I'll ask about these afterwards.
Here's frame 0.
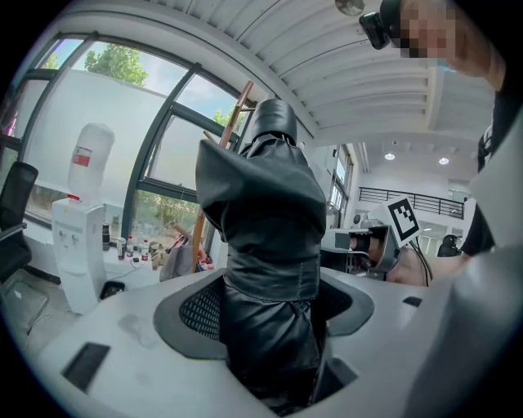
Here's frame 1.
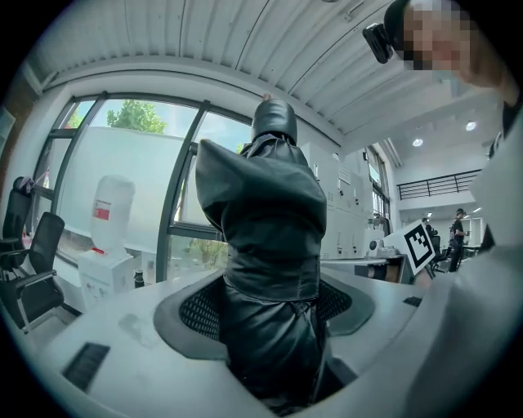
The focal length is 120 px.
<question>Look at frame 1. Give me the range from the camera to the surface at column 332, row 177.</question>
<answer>Roughly 0.89 meters</answer>
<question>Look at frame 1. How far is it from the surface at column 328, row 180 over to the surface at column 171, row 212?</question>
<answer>Roughly 1.34 meters</answer>
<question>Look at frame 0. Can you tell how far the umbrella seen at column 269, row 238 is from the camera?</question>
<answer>Roughly 0.07 meters</answer>
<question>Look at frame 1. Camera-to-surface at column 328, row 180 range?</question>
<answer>Roughly 0.86 meters</answer>
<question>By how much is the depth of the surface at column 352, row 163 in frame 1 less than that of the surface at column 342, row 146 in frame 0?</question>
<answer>2.32 meters</answer>
